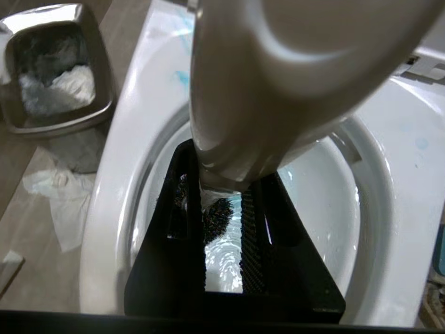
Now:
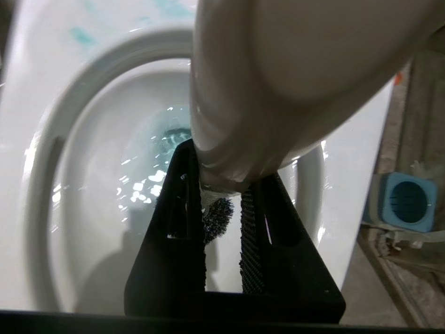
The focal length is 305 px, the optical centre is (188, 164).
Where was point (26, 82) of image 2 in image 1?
[134, 112]
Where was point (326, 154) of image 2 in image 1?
[393, 193]
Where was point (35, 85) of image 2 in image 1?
[141, 115]
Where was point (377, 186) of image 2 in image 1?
hidden
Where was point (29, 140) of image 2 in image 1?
[133, 160]
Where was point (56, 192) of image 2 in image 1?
[142, 208]
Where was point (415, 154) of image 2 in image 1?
out of view
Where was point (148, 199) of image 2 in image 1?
hidden
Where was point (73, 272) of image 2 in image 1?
hidden
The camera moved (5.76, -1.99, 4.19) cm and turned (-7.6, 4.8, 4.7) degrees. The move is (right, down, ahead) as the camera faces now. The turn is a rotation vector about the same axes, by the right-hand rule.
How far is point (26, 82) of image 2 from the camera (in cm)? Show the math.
Match in image 1: (134, 112)
Lens distortion: small
Corrected for the turn = (134, 112) rotated by (7.6, -4.8, -4.7) degrees = (99, 74)
Parallax in x = 99 - 26 = 73 px
Pixels from centre = 99 - 188 = -89 px
Depth = (focal length × move right - pixels from centre × move ahead) / parallax = (305 × 5.76 - (-89) × 4.19) / 73 = (1756.8 - (-372.91)) / 73 = 2129.71 / 73 = 29.2 cm
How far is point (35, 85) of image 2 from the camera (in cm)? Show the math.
Match in image 1: (141, 115)
Lens distortion: small
Corrected for the turn = (141, 115) rotated by (7.6, -4.8, -4.7) degrees = (107, 76)
Parallax in x = 107 - 35 = 72 px
Pixels from centre = 107 - 188 = -81 px
Depth = (focal length × move right - pixels from centre × move ahead) / parallax = (305 × 5.76 - (-81) × 4.19) / 72 = (1756.8 - (-339.39)) / 72 = 2096.19 / 72 = 29.1 cm
